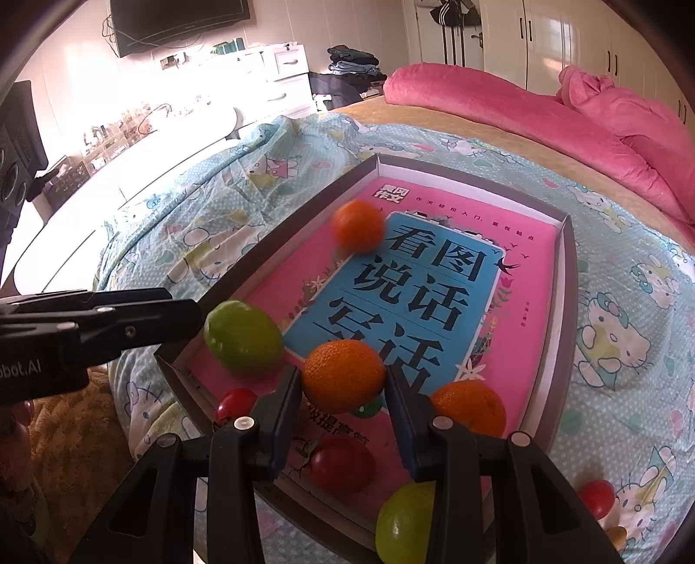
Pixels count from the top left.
**Is pixel 458,118 less than 30 cm out from the lens? Answer yes or no.**
No.

**Can you estimate how far pixel 458,118 is from pixel 245,131? No need to be exact.**
I'd say 98 cm.

**Pixel 399,516 from pixel 122,221, distance? No need to be exact.**
That's roughly 60 cm.

**Find the distance between pixel 122,221 and the camera. No need to be exact.**
It's 37 cm away.

**closer to camera: pixel 487,340 or pixel 322,255?**
Pixel 487,340.

**What's farther from the viewpoint: pixel 197,231 or pixel 245,131?**
Pixel 245,131 is more distant.

